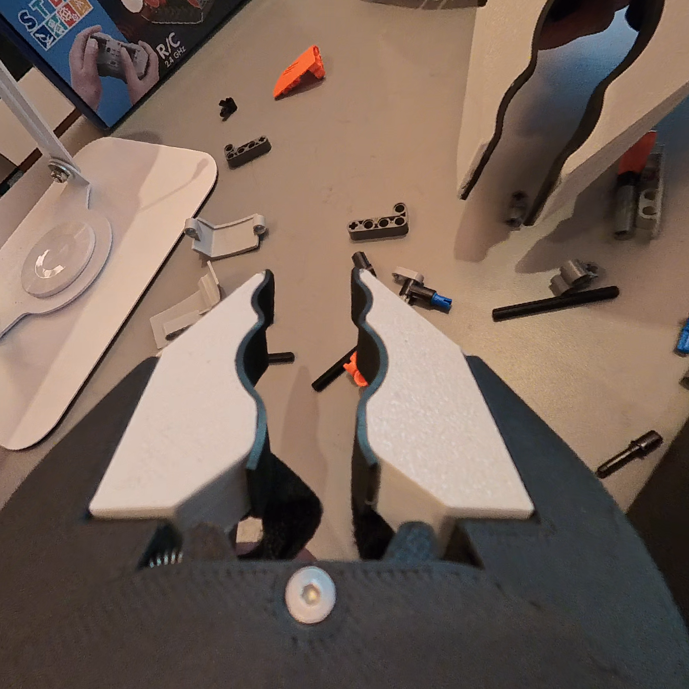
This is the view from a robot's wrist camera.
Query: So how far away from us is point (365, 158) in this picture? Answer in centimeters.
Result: 23.3 centimeters
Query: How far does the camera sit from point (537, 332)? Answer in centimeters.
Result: 17.4 centimeters
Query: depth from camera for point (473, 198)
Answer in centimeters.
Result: 20.5 centimeters
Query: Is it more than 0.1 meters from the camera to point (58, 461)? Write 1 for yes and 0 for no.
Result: 0
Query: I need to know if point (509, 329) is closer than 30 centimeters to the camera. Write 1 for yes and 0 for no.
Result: 1
